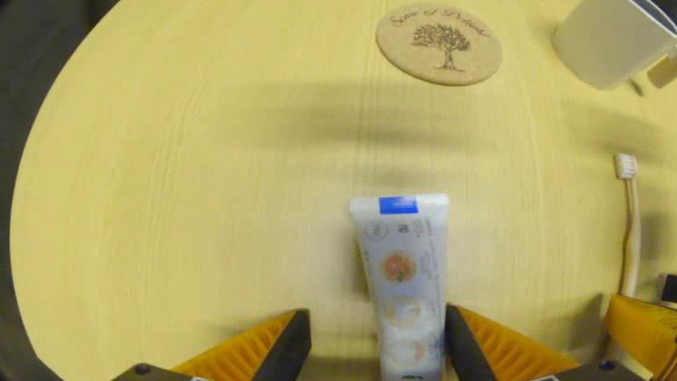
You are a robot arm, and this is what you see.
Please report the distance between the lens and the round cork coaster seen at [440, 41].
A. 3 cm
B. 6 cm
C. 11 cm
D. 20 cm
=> D.
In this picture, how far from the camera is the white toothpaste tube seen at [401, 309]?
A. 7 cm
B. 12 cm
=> B.
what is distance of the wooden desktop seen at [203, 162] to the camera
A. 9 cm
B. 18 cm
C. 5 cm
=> B.
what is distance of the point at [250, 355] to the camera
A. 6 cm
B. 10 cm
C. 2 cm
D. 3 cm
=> B.
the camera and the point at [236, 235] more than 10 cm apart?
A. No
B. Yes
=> B.
